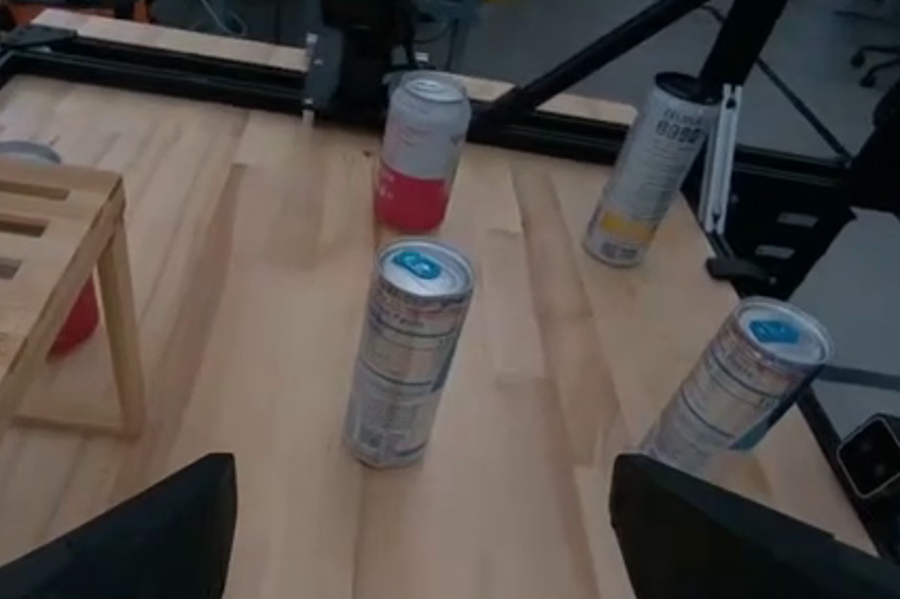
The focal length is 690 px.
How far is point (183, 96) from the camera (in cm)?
73.7
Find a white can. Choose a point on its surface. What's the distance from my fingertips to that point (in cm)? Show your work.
Where the fingertips would meet: at (436, 492), depth ≈ 11.0 cm
White can: at (676, 115), depth ≈ 52.5 cm
Forward = object depth - fingertip depth = 52.5 - 11.0 = 41.5 cm
Right of the fingertips ≈ 22.4 cm
Down from the fingertips ≈ -21.7 cm
Total distance = √(forward² + right² + down²) = √(41.5² + 22.4² + (-21.7)²) = 51.9 cm
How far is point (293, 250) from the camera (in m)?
0.572
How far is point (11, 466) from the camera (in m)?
0.386
